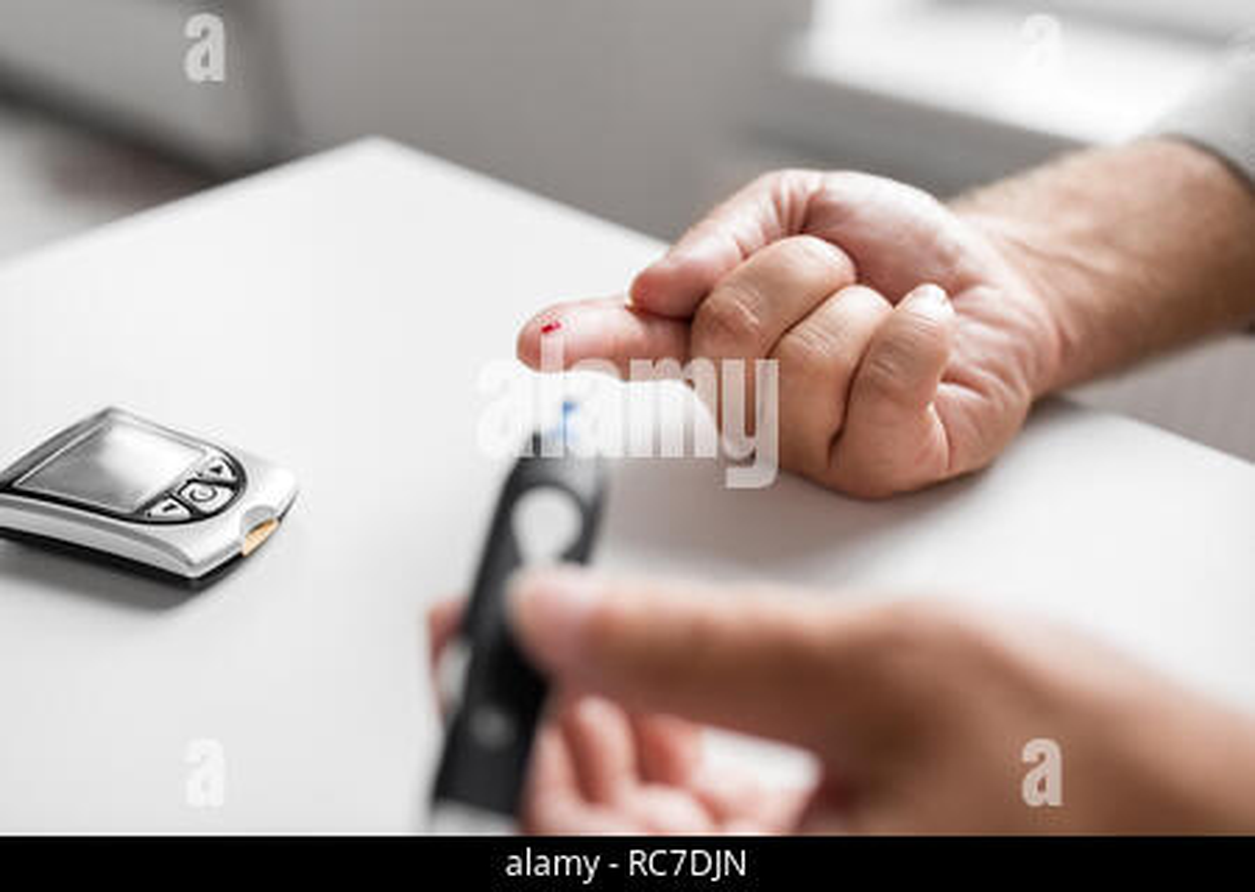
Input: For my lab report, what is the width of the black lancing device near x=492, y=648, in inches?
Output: It's about 0.8 inches across.
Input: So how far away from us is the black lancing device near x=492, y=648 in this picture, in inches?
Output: 14.1 inches.
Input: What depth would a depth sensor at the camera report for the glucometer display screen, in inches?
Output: Approximately 18.7 inches.
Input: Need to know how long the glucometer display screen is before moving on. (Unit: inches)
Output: About 2.0 inches, I think.
